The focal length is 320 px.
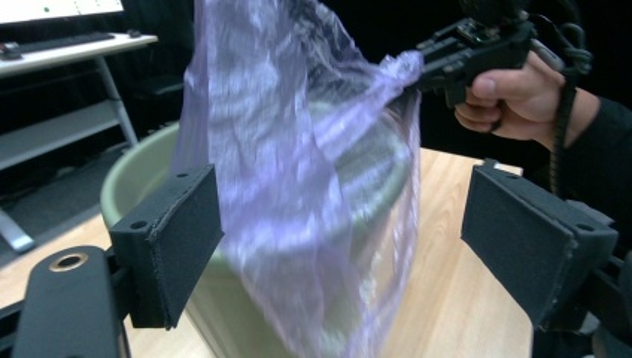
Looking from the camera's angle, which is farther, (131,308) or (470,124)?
(470,124)

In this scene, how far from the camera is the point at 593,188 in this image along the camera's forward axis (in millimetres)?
313

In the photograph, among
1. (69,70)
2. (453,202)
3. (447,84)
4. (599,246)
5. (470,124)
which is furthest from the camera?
(69,70)

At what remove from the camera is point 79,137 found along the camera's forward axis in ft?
5.912

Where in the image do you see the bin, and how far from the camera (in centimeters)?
(136,179), 25.4 centimeters

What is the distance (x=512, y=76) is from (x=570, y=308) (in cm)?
25.4

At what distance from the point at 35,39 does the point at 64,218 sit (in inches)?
34.97

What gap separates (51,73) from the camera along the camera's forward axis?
1.707 metres

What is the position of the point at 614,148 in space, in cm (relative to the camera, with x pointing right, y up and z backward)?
(27.4, 2.8, -29.4)

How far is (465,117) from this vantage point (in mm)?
319

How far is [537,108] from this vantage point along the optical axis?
290mm

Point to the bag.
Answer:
(298, 149)

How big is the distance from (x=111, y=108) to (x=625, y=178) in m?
2.264

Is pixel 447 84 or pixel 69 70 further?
pixel 69 70

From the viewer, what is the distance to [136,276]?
0.067 metres

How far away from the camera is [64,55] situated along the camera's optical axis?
1.348 metres

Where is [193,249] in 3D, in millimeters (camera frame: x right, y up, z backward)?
(-32, -18, -84)

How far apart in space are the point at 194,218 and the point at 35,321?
1.53 inches

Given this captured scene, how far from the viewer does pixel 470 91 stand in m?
0.288
